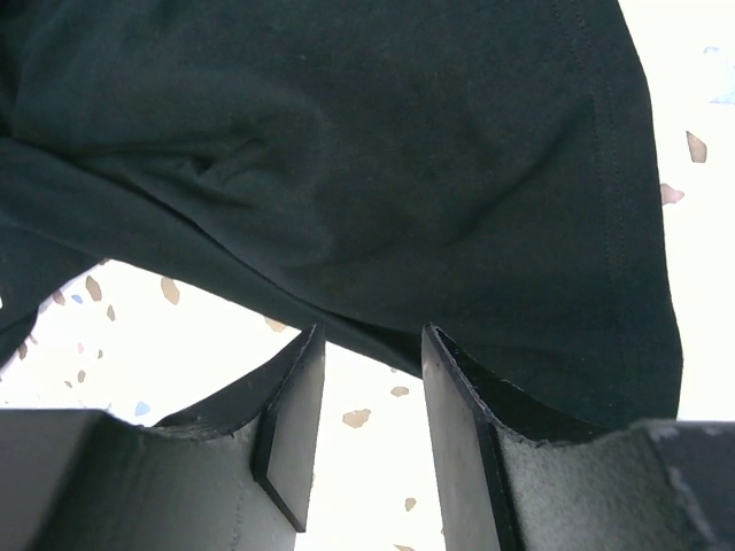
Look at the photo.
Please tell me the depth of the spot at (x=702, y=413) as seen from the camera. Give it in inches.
7 inches
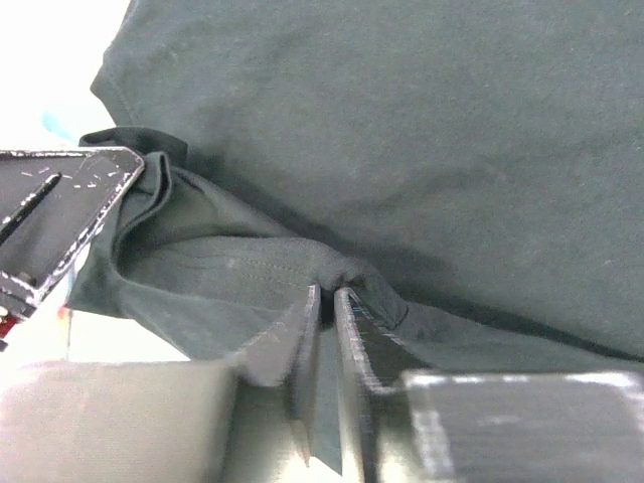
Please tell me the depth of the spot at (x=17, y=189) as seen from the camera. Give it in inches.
6 inches
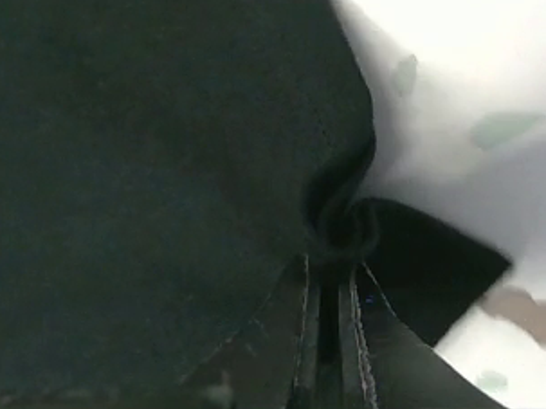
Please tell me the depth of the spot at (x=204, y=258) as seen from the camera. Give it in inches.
7 inches
